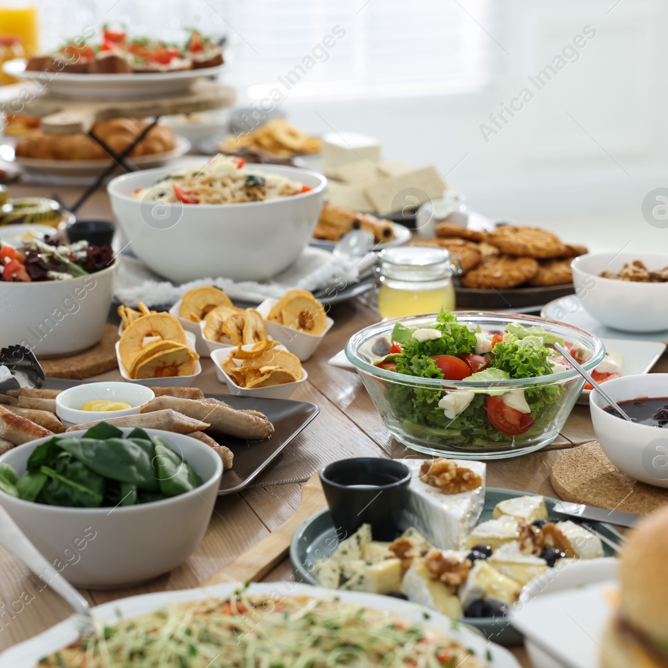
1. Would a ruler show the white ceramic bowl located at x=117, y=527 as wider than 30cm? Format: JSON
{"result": false}
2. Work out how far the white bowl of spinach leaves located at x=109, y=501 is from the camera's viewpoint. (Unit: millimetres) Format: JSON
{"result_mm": 978}
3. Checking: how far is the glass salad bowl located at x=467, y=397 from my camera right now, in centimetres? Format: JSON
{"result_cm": 112.3}
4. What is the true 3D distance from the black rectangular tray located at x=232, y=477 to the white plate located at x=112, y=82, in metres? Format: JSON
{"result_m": 0.882}
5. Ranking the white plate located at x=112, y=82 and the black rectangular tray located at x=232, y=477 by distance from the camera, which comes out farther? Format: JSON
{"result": "white plate"}
